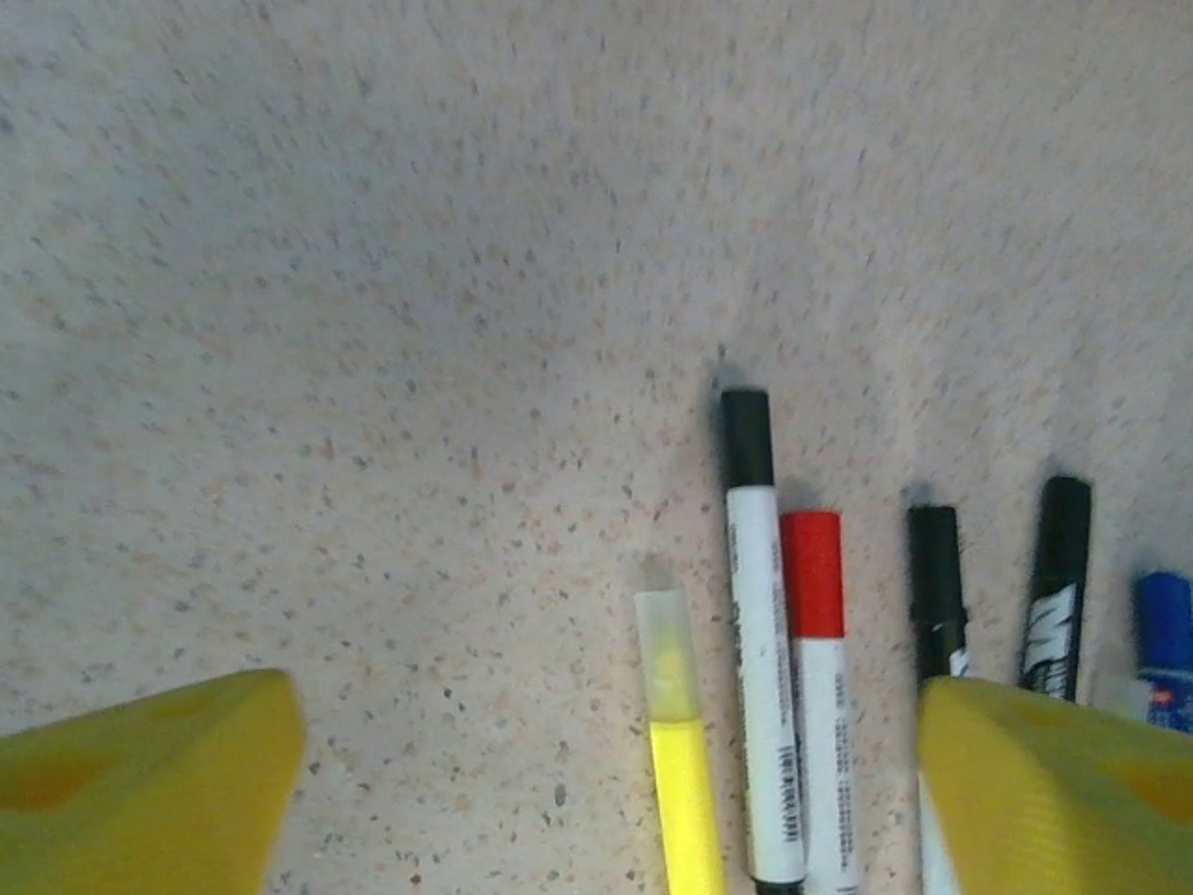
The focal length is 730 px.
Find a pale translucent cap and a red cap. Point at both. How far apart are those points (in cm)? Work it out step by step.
Pale translucent cap: at (664, 629), depth ≈ 20.4 cm
Red cap: at (809, 530), depth ≈ 21.9 cm
Gap across the image ≈ 5.2 cm
Depth gap = 21.9 - 20.4 = 1.5 cm
Total distance = √(gap across the image² + depth gap²) = √(5.2² + 1.5²) = 5.4 cm
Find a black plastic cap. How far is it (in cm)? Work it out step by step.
Location: (742, 405)
Edge pixels: (744, 389), (749, 486)
Size in the image = √((749 - 744)² + (486 - 389)²) = 97 px
True size ≈ 2.9 cm
Depth = focal length × true size / size in the image = 730 × 2.9 / 97 = 21.8 cm
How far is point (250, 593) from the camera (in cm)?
18.6
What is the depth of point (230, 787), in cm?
7.7
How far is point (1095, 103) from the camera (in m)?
0.31
